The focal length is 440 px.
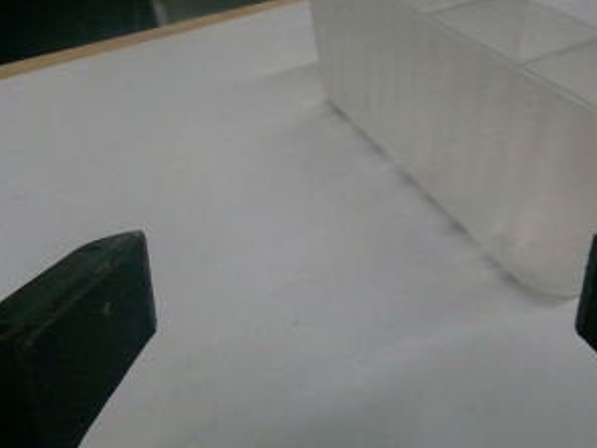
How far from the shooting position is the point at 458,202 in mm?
206

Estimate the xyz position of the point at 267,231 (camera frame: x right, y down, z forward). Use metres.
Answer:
(-0.016, 0.004, 0.230)

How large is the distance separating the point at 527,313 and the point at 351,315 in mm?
75

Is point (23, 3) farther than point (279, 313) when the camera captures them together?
Yes

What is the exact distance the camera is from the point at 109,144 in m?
0.301

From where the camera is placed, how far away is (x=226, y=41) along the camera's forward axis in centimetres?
41.0

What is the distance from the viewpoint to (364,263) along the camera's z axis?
20.9 cm

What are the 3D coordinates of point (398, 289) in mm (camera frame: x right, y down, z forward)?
(46, 30, 197)

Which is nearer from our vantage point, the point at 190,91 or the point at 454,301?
the point at 454,301

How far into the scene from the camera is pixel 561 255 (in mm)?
162

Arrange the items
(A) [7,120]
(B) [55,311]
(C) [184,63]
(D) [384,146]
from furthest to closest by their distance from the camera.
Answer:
(C) [184,63] > (A) [7,120] > (D) [384,146] > (B) [55,311]

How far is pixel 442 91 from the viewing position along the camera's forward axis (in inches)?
7.15

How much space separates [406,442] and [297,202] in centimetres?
13.4

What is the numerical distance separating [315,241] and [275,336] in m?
0.056

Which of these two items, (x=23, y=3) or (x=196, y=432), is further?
(x=23, y=3)

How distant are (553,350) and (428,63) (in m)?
0.127

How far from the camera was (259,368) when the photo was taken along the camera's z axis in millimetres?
176

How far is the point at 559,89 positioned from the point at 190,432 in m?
0.170

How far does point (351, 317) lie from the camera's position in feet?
0.620

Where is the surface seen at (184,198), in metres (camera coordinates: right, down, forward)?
(-0.065, -0.015, 0.254)

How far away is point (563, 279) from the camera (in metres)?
0.171

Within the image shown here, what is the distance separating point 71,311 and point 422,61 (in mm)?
170

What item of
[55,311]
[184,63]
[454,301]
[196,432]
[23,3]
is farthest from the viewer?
[23,3]
